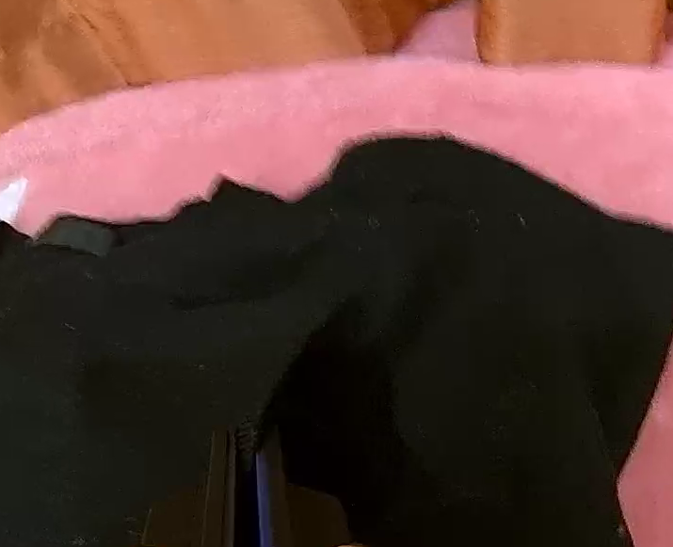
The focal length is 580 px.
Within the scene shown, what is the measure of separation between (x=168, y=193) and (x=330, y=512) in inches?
7.61

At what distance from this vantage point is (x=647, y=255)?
0.17m

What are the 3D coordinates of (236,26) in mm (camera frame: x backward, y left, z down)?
(-254, 44, -117)

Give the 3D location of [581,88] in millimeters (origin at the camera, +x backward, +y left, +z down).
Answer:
(-224, -106, -79)

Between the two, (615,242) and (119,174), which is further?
(119,174)

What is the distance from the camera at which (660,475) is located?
0.462 feet

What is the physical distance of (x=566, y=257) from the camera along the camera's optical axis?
174 mm

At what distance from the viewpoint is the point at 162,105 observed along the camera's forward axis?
10.93 inches

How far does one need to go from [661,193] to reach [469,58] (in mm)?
104

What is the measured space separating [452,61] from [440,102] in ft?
0.08

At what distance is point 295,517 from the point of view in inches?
3.61

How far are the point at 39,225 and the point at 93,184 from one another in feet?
0.12

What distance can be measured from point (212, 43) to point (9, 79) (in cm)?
11.8

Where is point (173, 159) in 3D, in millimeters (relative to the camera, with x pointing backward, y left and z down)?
(-264, 76, -55)

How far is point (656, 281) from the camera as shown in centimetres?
16.7

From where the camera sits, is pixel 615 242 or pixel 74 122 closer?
pixel 615 242

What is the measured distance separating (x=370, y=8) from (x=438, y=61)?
39mm

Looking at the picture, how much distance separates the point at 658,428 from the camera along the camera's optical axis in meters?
0.15

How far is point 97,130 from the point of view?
28.6 cm

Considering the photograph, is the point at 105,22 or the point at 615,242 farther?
the point at 105,22

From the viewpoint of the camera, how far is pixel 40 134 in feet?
0.96
